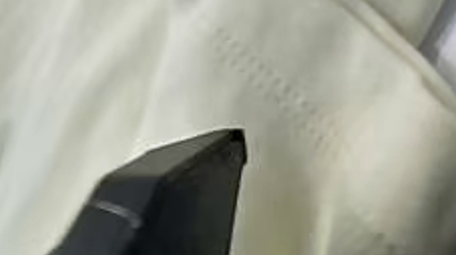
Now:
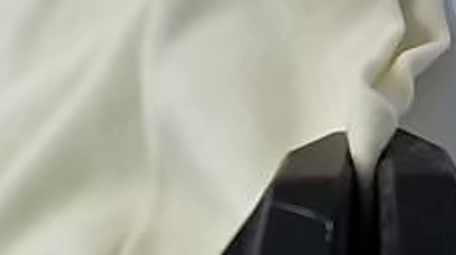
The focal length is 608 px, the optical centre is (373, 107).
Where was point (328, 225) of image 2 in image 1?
on the gripper
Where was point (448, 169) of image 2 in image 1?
on the gripper
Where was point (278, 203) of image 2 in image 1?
on the gripper
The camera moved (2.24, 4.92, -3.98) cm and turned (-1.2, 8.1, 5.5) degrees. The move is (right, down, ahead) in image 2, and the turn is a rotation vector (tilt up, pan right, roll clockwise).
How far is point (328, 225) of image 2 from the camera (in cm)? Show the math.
Same point in image 1: it moves with the camera, so can't triangulate
Estimated depth ≈ 6.8 cm
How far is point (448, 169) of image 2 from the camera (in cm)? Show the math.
Same point in image 1: it moves with the camera, so can't triangulate
Estimated depth ≈ 8.5 cm
